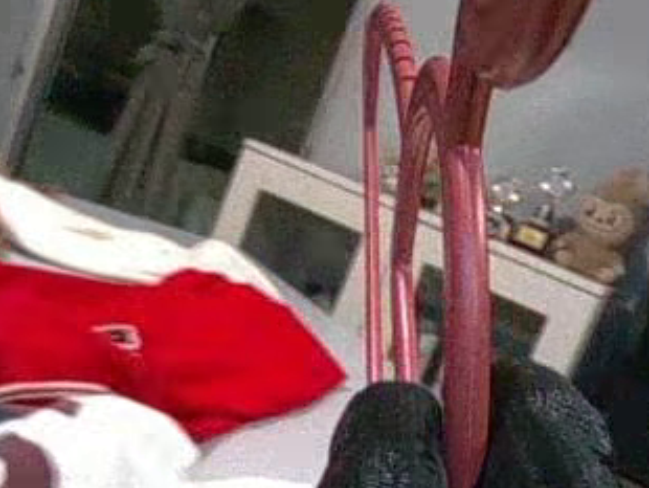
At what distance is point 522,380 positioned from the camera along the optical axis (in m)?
0.084

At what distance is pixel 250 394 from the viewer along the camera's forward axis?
695 mm

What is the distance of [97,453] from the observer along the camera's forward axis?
40.9 centimetres

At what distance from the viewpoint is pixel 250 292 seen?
919 mm

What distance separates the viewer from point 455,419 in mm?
80

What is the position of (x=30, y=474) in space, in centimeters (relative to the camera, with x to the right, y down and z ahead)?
(-13.4, 10.5, 38.9)

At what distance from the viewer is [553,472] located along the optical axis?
70 mm

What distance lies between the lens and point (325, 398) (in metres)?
0.817

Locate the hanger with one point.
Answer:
[467, 143]

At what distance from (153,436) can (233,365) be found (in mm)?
298

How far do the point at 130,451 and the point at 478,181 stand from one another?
1.205 ft

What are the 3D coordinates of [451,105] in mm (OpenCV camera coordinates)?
(13, -14, 90)

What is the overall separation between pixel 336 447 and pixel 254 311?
2.657 ft

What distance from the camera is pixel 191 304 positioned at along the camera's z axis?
2.757ft
